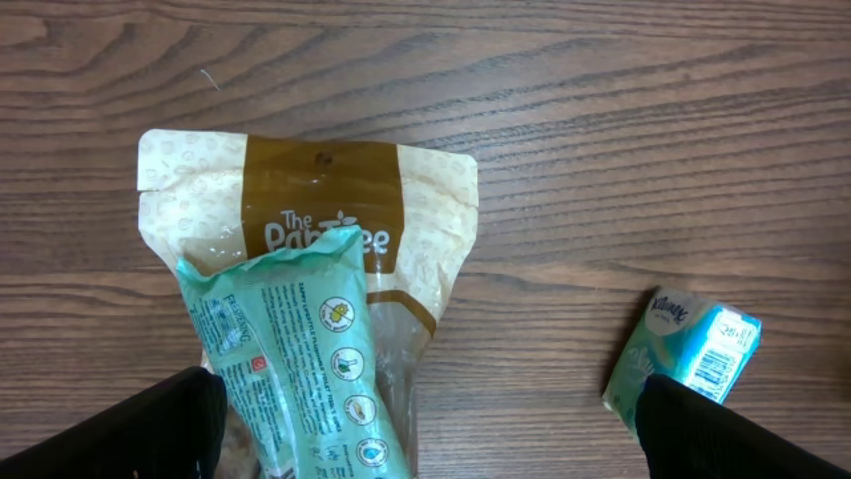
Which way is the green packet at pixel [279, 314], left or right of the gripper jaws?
I'm going with left.
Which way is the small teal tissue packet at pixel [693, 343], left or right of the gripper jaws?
I'm going with right.
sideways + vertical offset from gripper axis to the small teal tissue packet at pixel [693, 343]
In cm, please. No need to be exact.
Move 12 centimeters to the right and 6 centimeters down.
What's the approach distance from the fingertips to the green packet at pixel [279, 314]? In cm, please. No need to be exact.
About 6 centimeters.
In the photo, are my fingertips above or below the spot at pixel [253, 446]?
The fingertips appear above the spot at pixel [253, 446] in the photo.
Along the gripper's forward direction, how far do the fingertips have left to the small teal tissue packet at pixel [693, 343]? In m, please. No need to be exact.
0.08 meters in the pointing direction.
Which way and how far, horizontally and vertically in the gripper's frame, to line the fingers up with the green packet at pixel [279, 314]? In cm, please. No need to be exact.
The in-plane displacement from the gripper axis to the green packet at pixel [279, 314] amounts to 5 centimeters to the left and 2 centimeters down.
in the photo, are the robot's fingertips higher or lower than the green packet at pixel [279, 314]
In the photo, the robot's fingertips appear lower than the green packet at pixel [279, 314].
